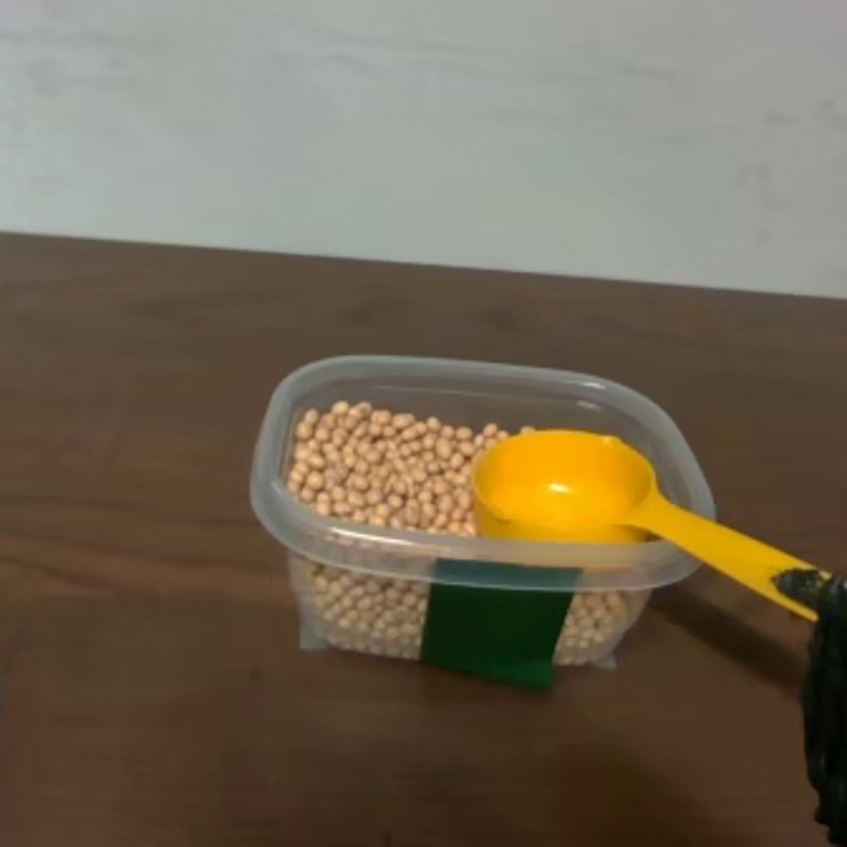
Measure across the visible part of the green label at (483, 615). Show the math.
Physical size: about 4.7 cm
Endpoints: (429, 605), (560, 631)
Size in pixels = sqrt((560 - 429)^2 + (631 - 605)^2) = 134 px
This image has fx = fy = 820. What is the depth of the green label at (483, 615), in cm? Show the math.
Depth = focal length * physical size / size in pixels = 820 * 4.7 / 134 = 28.8 cm
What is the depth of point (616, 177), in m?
0.597
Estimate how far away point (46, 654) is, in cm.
29.2
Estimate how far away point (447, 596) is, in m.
0.270
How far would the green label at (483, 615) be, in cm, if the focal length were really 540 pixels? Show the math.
Depth = focal length * physical size / size in pixels = 540 * 4.7 / 134 = 18.9 cm
